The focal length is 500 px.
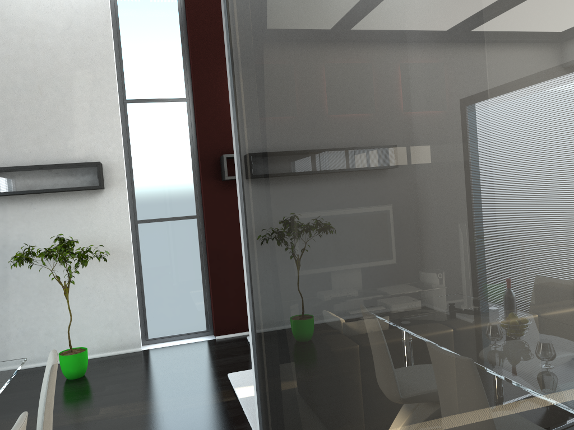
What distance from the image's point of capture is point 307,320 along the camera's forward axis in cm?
123

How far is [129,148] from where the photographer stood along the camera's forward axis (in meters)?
6.16

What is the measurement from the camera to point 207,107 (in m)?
6.19

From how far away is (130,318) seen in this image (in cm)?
599

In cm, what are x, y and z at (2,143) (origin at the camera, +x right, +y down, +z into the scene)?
(-320, -80, 559)

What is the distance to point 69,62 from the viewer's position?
18.9 feet

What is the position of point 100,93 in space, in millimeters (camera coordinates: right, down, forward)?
(-2197, -1437, 5861)

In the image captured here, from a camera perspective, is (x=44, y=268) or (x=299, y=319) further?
(x=44, y=268)

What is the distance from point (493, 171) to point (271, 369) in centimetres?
134

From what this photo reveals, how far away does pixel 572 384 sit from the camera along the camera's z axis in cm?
45

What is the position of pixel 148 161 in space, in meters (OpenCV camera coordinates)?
(-1.73, -0.67, 6.22)

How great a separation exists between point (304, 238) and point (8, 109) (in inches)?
220

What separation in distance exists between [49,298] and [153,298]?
1.19m

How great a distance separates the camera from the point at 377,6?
2.42 feet

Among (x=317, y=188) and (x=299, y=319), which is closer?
(x=317, y=188)

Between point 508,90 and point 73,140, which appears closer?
point 508,90

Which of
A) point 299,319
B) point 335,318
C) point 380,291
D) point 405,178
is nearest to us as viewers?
point 405,178

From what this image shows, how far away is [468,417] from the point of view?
23.9 inches

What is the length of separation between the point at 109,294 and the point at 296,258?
5176 mm

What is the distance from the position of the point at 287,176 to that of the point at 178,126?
531 cm

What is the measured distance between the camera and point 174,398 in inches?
175

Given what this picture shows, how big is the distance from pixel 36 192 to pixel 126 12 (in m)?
2.49

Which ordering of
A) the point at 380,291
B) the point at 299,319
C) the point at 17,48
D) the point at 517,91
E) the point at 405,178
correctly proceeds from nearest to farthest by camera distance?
the point at 517,91
the point at 405,178
the point at 380,291
the point at 299,319
the point at 17,48
